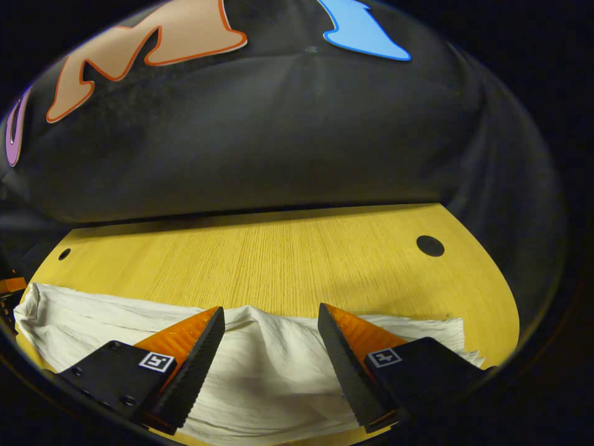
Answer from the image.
<question>Give me the direct distance from the spot at pixel [138, 261] to the spot at pixel [148, 261]. Report lengths in centimeters. Number only.</question>
<answer>2.4</answer>
<question>Give me the direct distance from the spot at pixel [127, 167] to the spot at pixel [310, 151]. Report lengths in centimeters. Number only.</question>
<answer>26.7</answer>
<question>Give me the direct distance from the spot at pixel [363, 301] to the spot at pixel [221, 90]. Report lengths in centimeters. Number only.</question>
<answer>32.6</answer>
<question>Is it the spot at pixel [221, 90] or the spot at pixel [138, 261] that's closer to the camera?</question>
<answer>spot at pixel [221, 90]</answer>
<question>Depth to the spot at pixel [310, 151], please. Report lengths in centimeters. Number only.</question>
<answer>24.8</answer>
